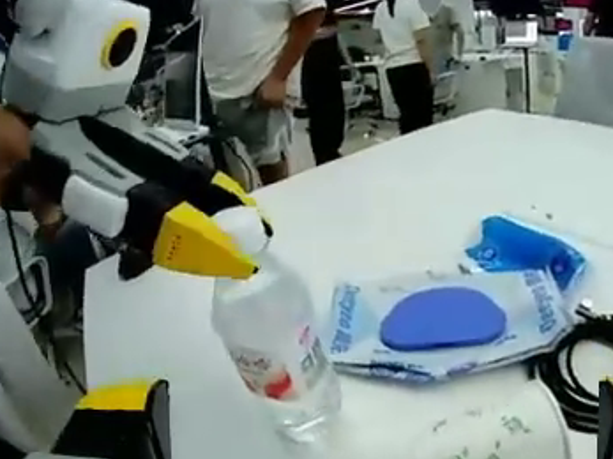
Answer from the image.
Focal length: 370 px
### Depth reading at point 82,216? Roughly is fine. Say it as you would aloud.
Fifteen centimetres

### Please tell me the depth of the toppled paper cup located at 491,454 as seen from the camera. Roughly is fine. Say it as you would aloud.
Sixteen centimetres

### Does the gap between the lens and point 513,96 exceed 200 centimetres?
Yes

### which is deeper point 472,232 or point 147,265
Point 147,265

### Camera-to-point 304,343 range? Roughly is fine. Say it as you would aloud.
Twenty-two centimetres

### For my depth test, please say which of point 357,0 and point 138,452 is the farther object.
Point 357,0

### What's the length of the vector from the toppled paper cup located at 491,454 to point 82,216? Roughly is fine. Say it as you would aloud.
Twenty-four centimetres

